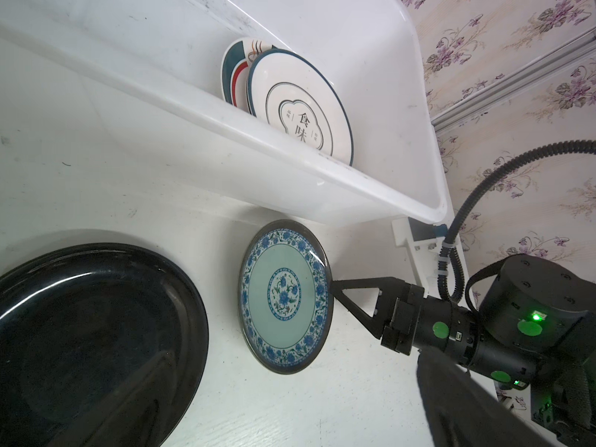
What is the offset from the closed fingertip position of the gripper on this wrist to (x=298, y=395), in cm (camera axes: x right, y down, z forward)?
(0.0, 12.9, 18.4)

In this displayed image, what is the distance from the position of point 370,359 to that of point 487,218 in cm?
58.5

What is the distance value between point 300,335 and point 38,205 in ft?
0.809

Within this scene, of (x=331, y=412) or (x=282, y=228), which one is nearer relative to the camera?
(x=282, y=228)

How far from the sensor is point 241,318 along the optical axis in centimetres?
23.1

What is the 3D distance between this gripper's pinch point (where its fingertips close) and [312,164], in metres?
0.113

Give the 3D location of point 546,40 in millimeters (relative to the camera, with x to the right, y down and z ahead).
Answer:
(569, -392, 564)

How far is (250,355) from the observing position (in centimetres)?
25.7

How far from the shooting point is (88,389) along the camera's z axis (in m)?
0.177

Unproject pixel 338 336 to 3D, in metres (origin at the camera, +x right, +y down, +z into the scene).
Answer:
(0.054, 0.141, 0.335)

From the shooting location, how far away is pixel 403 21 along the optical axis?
0.360 meters

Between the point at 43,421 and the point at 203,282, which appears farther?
the point at 203,282

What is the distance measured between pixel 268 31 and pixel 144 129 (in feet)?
0.993

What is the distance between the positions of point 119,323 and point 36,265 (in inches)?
2.55

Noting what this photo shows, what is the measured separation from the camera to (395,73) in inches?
14.45

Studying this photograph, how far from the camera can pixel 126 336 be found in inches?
7.75

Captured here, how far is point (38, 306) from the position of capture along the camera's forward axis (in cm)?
16.5

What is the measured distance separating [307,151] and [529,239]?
2.467 feet

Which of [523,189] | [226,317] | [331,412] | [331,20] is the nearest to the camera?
[226,317]

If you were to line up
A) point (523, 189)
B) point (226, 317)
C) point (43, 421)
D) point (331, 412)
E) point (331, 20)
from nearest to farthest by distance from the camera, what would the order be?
1. point (43, 421)
2. point (226, 317)
3. point (331, 412)
4. point (331, 20)
5. point (523, 189)

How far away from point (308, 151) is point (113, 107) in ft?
0.392

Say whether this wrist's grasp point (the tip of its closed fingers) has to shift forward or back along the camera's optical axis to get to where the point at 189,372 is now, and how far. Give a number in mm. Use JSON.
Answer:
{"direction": "forward", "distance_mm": 117}

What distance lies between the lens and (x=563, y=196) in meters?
0.589

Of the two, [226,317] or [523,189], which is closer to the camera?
[226,317]

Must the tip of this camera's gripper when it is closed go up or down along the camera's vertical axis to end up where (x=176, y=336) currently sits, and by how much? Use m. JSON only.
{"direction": "down", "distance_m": 0.042}

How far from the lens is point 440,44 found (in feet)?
1.839

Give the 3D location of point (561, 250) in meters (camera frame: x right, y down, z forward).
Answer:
(0.624, 0.061, 0.587)
